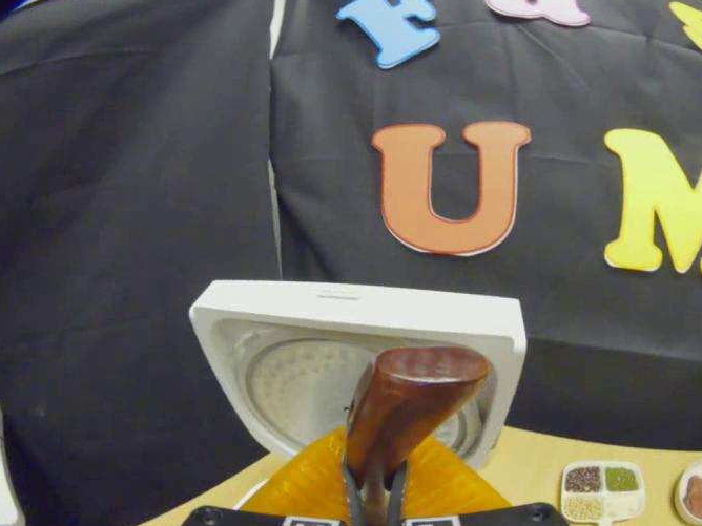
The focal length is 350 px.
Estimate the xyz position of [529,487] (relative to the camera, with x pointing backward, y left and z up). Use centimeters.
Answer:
(-37.7, -29.0, -41.2)

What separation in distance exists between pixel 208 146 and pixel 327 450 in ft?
2.40

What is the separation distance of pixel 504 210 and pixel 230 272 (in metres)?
0.61

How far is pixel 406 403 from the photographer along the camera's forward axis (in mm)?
74

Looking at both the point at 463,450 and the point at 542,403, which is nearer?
the point at 463,450

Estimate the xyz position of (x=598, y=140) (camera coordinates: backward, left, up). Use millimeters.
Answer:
(-490, -476, 292)

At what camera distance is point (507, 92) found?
1.831ft

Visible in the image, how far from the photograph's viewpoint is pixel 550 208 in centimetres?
56.2

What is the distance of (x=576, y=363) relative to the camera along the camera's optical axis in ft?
1.77

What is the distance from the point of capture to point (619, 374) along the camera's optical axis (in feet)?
1.59

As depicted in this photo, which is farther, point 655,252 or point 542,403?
point 542,403

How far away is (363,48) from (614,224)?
29.25 inches

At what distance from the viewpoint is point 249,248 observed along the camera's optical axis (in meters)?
0.78

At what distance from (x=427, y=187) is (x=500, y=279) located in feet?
0.86

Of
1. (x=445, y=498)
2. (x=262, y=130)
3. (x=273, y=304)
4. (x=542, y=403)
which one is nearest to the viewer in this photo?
(x=445, y=498)

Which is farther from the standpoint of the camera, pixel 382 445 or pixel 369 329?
pixel 369 329

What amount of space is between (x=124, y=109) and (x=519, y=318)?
1.01 meters

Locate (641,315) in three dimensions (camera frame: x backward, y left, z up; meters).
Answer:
(-0.464, -0.559, -0.098)

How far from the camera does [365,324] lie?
0.19m

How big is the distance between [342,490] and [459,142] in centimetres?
69.4

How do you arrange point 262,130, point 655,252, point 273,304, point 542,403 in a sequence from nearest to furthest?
1. point 273,304
2. point 655,252
3. point 542,403
4. point 262,130

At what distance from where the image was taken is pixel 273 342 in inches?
8.95

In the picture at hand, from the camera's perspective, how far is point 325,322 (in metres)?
0.20
